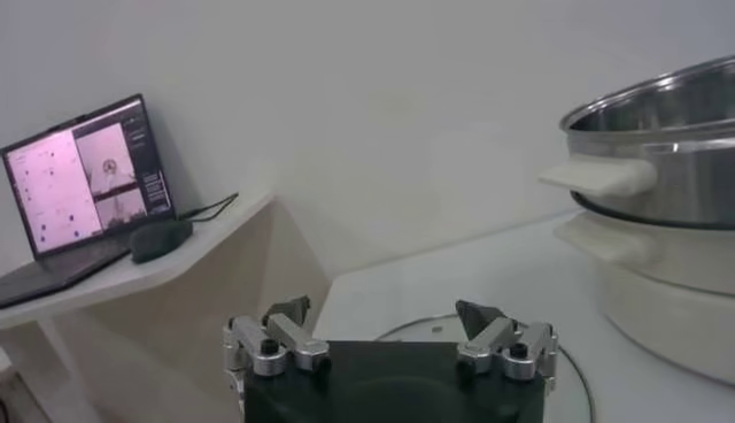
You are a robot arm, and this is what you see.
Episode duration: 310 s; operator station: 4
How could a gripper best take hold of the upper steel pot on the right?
By its side handle
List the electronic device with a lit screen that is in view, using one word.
Laptop
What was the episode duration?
310 s
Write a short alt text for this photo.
A robot gripper faces a white surface with stacked cookware on the right and an open laptop on a shelf to the left.
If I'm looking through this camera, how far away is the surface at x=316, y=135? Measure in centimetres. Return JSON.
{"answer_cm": 70.9}
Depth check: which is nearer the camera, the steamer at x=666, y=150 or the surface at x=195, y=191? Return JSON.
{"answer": "steamer at x=666, y=150"}
